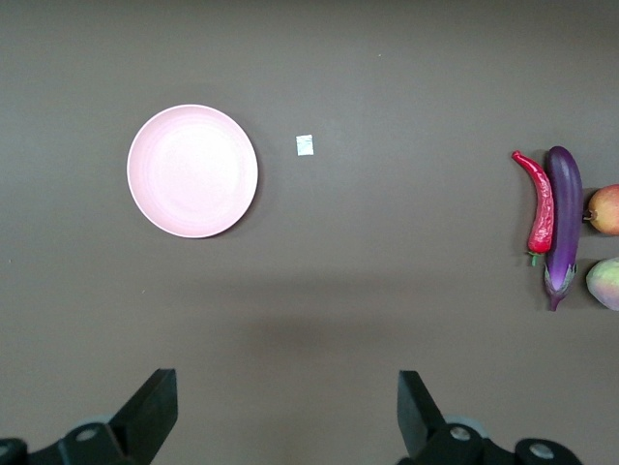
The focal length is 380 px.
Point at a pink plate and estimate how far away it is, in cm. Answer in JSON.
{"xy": [191, 165], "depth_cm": 57.7}
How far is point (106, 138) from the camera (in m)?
0.58
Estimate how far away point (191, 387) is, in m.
0.61
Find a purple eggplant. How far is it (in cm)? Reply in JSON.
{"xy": [564, 174], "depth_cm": 54.2}
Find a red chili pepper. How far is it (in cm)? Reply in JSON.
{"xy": [540, 237], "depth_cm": 55.6}
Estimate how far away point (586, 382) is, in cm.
60.0
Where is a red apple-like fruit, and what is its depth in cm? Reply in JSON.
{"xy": [604, 201], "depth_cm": 53.7}
